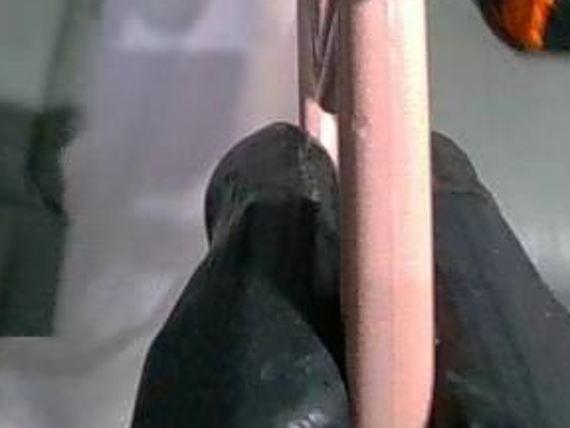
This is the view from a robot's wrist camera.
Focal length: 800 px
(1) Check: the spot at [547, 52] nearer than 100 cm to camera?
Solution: yes
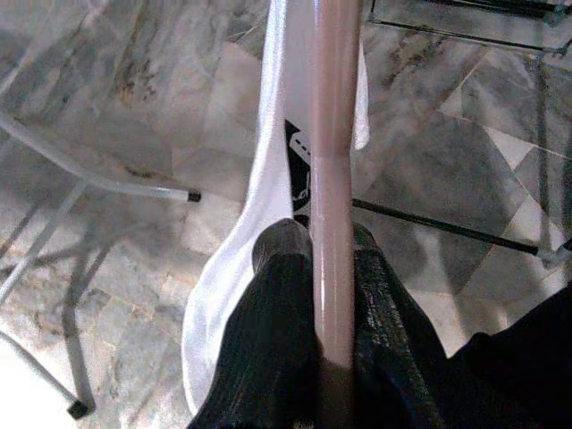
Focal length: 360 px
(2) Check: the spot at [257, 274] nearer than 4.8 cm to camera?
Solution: no
